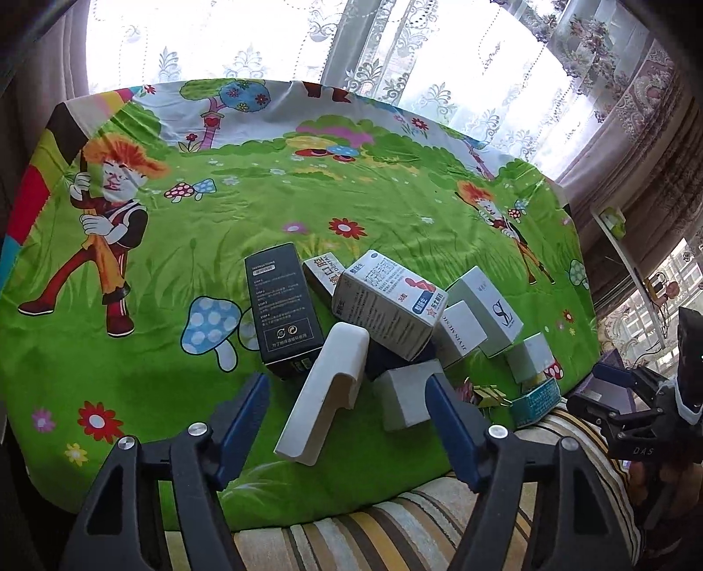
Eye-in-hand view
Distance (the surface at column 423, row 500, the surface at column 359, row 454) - 0.058 meters
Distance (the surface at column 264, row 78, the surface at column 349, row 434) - 0.675 meters
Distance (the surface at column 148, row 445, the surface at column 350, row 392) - 0.108 meters
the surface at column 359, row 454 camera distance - 0.168 meters
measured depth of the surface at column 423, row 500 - 0.142 meters
